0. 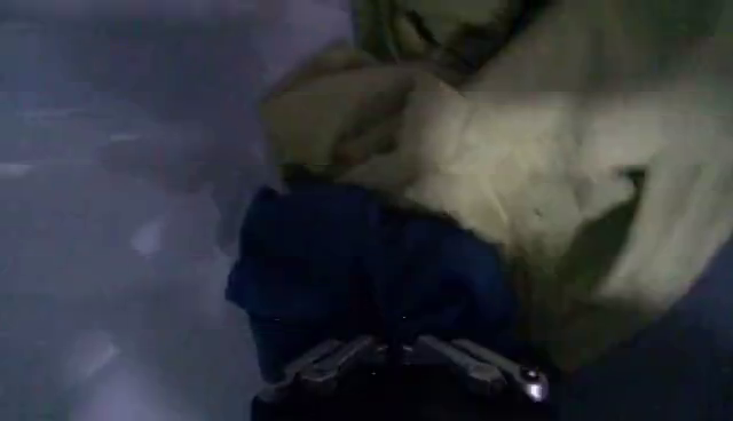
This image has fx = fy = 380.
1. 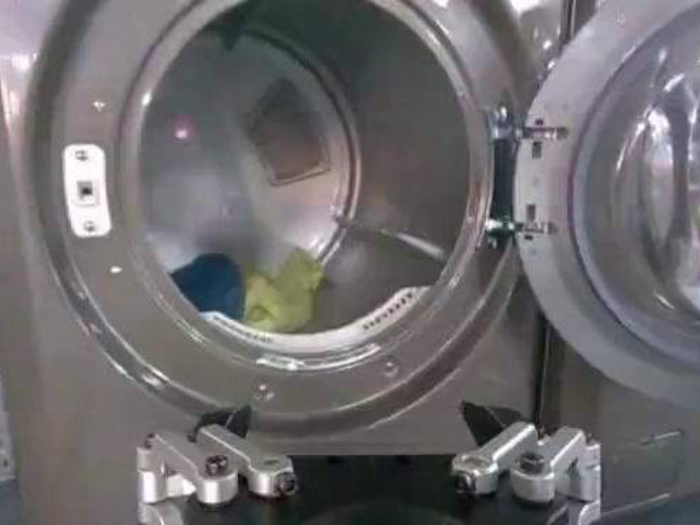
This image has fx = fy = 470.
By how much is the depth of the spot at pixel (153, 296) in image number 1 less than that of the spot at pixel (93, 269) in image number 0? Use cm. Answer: 7.3 cm
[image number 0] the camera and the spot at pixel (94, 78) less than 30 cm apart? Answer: yes
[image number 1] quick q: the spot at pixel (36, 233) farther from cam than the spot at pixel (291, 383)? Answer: no
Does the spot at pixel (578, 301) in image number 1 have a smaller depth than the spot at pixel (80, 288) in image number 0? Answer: yes
